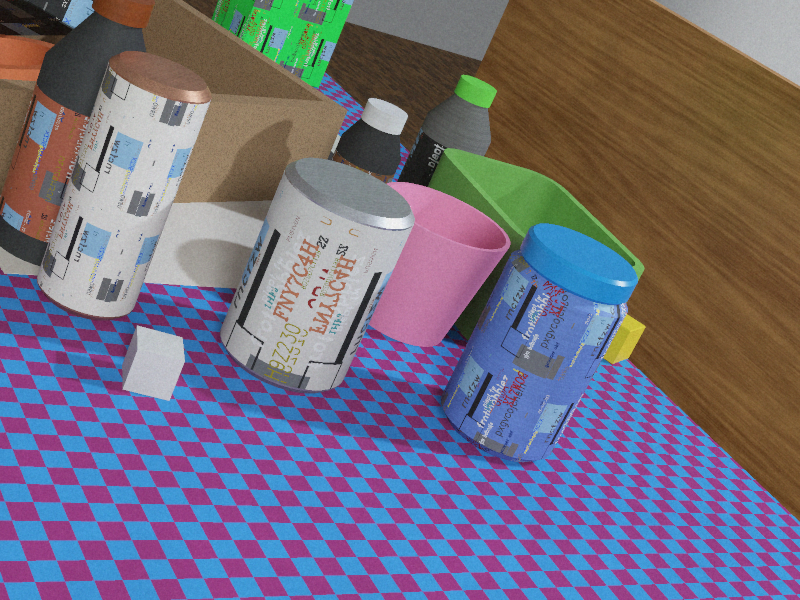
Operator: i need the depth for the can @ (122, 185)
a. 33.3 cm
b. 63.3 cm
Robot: b
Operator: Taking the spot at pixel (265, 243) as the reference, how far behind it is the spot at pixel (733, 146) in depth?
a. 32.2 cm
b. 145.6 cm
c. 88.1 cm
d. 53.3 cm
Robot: d
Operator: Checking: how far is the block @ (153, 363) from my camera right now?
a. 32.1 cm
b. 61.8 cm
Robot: b
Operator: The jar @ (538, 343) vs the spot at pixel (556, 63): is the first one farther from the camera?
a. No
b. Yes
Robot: a
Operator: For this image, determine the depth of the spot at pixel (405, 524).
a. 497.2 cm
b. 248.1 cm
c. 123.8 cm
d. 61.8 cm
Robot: d
